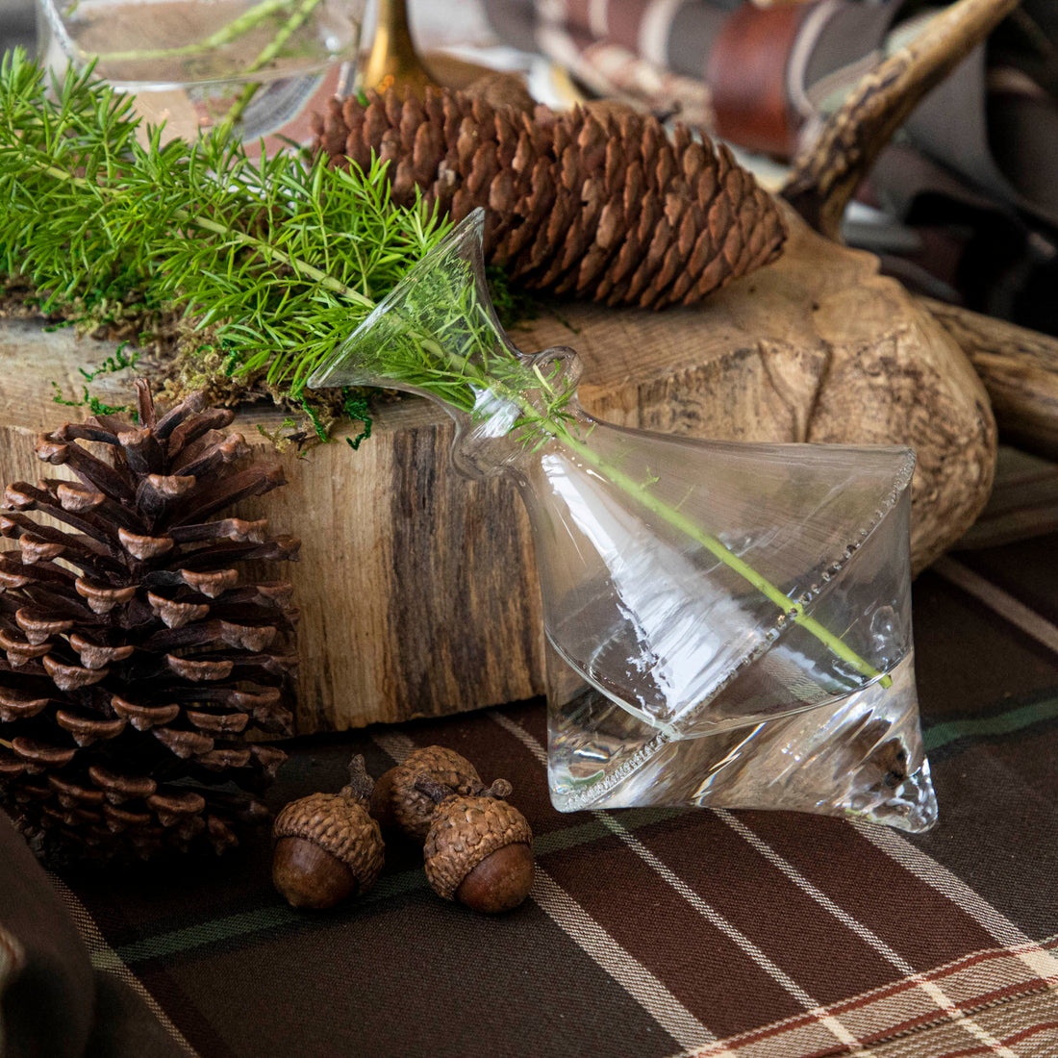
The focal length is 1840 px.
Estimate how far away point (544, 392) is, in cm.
35.6
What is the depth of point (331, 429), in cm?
38.0
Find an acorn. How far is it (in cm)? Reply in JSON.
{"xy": [328, 844], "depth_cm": 34.2}
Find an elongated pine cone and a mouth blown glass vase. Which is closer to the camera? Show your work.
Elongated pine cone: pixel (570, 193), depth: about 40.7 cm
Mouth blown glass vase: pixel (681, 575), depth: about 35.1 cm
Comparison: 35.1 < 40.7
Closer to the camera: mouth blown glass vase
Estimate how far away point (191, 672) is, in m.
0.335
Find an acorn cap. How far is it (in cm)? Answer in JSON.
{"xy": [339, 826], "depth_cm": 34.4}
